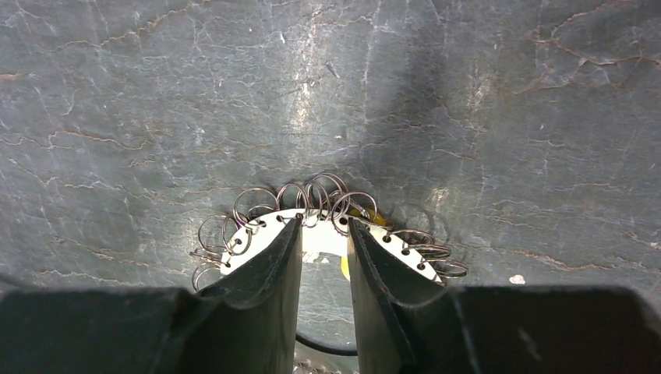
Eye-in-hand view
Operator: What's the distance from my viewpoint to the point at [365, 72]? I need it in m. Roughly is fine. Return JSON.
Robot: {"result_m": 0.14}
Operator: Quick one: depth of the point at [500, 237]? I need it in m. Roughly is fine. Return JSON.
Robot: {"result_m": 0.16}
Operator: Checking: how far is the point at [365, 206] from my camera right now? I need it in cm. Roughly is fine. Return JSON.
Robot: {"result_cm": 17}
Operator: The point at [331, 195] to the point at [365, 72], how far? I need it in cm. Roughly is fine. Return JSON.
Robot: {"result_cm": 6}
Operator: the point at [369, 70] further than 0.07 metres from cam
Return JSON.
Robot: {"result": true}
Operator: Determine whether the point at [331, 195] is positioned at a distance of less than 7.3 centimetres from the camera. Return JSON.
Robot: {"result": false}
